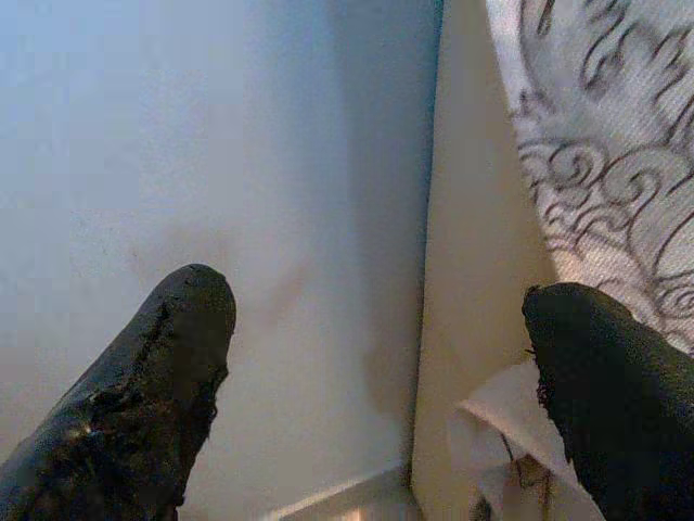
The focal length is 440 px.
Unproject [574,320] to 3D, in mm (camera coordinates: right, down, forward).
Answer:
(44, 12, 85)

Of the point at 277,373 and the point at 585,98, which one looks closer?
the point at 585,98

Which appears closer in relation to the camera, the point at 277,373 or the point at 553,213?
the point at 553,213

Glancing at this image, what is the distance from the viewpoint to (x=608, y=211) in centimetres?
15.4

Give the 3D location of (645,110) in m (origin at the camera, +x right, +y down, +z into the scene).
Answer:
(0.096, -0.047, 0.141)

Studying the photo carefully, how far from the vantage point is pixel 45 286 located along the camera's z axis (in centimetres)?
29.6

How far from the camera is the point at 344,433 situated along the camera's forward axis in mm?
559

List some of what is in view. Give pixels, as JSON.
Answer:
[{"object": "crumpled white paper", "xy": [493, 434]}]

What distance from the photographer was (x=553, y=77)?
14.6 centimetres

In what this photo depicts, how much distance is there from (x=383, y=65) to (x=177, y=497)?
28.0 cm

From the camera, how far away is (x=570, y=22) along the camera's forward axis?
140 millimetres

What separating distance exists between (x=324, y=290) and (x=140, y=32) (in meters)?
0.240

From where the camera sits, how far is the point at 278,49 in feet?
0.854

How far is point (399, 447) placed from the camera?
0.640m

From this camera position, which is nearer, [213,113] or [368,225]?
[213,113]

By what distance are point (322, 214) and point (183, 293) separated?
263 mm

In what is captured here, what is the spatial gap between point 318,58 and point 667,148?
7.81 inches

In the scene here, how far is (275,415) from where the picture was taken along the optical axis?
0.481 m
